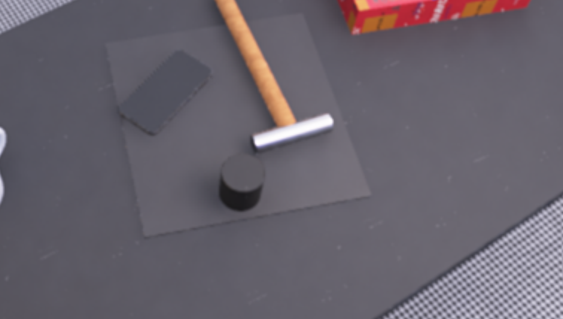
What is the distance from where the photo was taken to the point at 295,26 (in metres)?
1.219

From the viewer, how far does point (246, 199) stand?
1.020 meters

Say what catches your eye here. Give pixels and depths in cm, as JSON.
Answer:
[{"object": "hammer", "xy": [267, 85], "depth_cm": 112.6}, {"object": "cylinder", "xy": [242, 182], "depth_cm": 100.8}]

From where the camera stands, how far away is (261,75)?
1135 millimetres

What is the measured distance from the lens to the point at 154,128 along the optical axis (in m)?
1.087
